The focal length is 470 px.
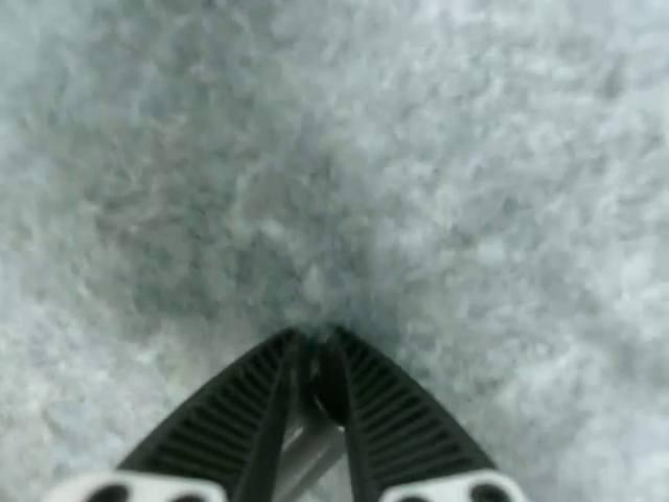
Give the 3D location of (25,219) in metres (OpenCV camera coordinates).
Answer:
(-0.091, -0.009, 0.134)

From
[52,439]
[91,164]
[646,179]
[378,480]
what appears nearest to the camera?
[378,480]

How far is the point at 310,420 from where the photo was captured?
0.120 meters

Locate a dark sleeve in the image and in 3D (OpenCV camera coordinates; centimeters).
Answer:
(323, 387), at (-0.6, 3.4, 11.8)

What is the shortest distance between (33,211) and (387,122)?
0.333 ft

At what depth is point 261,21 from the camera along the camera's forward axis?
0.111 meters

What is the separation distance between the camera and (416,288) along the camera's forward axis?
12.1 cm

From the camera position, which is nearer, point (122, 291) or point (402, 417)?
point (402, 417)

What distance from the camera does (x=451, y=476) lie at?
0.075 meters

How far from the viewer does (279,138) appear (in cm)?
11.8

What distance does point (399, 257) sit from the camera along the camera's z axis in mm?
120

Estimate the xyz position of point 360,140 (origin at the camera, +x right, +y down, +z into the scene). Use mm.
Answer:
(3, -27, 115)

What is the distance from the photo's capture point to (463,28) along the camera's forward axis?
0.345ft

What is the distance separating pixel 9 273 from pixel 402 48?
5.00 inches

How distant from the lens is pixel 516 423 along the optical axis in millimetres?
124

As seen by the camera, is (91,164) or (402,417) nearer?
(402,417)

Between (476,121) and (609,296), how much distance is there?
0.053 metres

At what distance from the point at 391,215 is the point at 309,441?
0.060 metres
